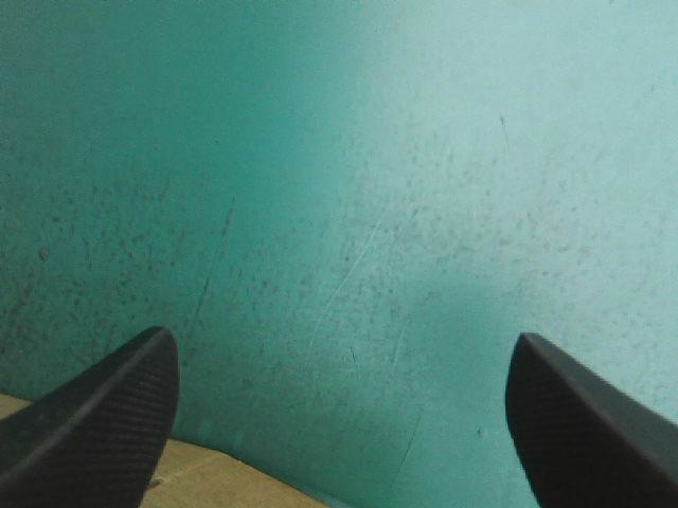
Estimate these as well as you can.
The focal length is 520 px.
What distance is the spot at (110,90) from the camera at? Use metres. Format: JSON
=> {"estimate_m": 0.354}
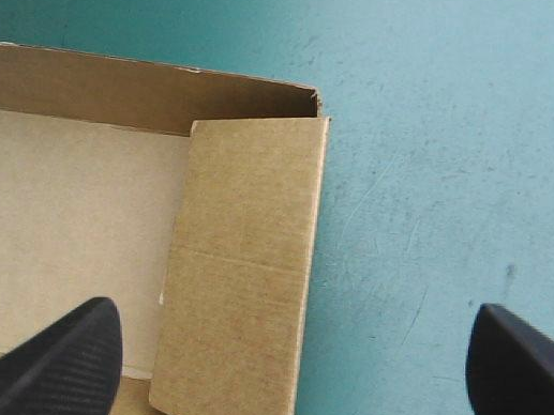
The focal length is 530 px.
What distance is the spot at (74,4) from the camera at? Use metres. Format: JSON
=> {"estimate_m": 0.449}
